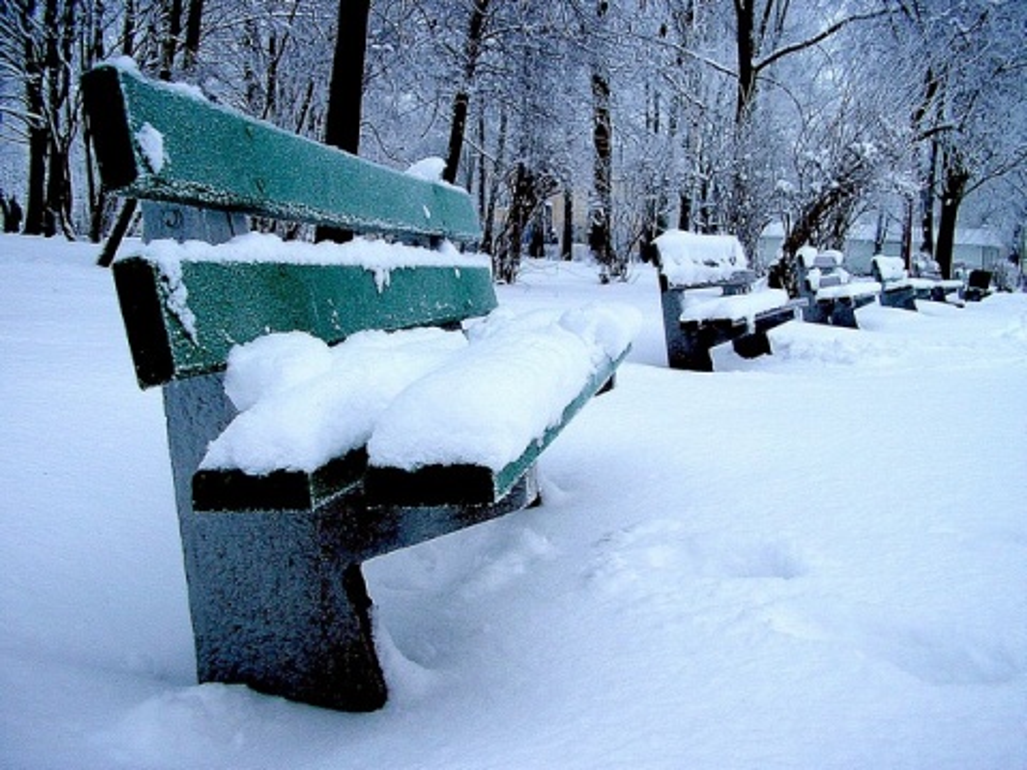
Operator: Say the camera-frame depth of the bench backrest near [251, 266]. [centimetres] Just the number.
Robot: 136
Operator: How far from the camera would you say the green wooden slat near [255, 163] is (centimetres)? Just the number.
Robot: 148
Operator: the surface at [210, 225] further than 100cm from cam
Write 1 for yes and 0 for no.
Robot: 1
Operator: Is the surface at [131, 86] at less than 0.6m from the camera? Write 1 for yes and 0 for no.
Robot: 0
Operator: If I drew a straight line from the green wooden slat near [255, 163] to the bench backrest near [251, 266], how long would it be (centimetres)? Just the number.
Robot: 22
